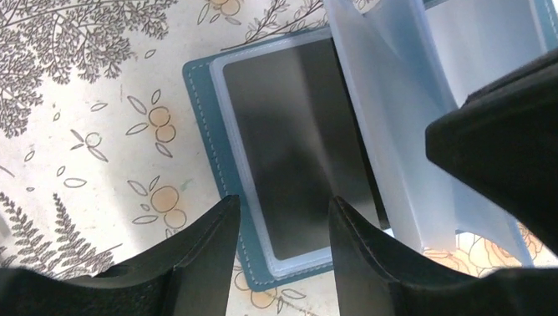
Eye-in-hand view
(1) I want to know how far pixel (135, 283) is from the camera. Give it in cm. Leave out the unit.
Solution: 5.8
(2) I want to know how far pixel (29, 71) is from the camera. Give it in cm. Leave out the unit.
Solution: 16.3
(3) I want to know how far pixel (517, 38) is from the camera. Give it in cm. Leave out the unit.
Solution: 14.2
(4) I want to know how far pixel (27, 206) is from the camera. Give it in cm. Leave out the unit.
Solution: 16.3
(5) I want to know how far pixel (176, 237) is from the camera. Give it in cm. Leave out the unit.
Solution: 9.9
